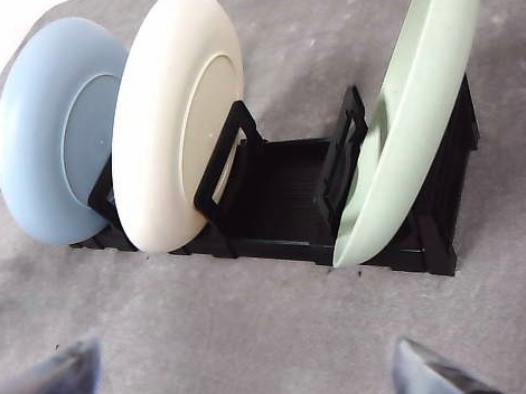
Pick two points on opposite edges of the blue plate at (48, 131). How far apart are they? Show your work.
Real size ≈ 18.6 cm
Edge pixels: (42, 241), (69, 17)
Size in the image = √((69 - 42)² + (241 - 17)²) = 226 px
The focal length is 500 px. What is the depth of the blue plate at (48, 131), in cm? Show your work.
Distance = focal length · real size / size in the image = 500 · 18.6 / 226 = 41.2 cm
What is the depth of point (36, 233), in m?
0.434
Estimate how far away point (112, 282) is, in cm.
49.8
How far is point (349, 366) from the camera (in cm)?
34.1
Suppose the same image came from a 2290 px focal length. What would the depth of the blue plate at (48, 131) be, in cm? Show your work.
Distance = focal length · real size / size in the image = 2290 · 18.6 / 226 = 188.5 cm
